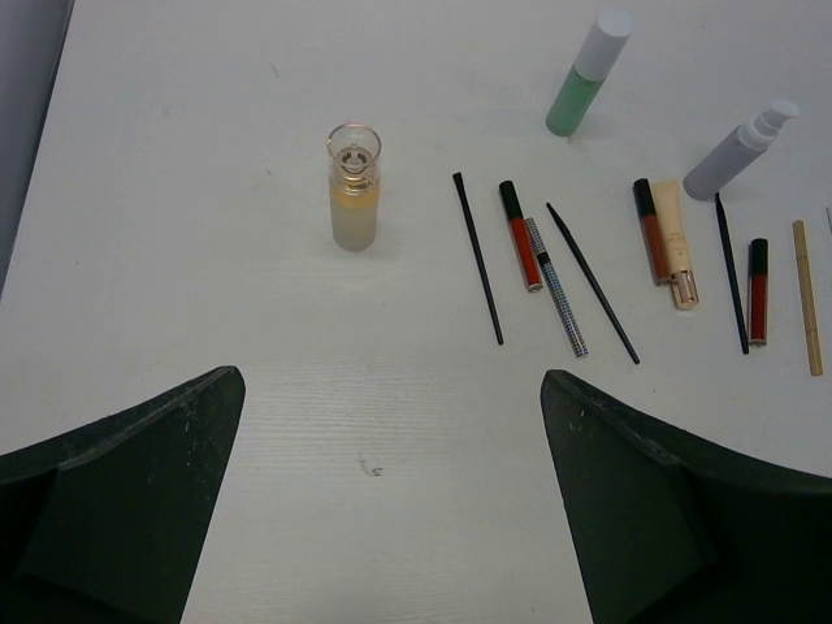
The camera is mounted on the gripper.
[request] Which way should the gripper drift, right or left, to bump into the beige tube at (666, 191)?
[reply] Right
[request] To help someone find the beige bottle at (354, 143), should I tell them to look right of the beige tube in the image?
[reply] No
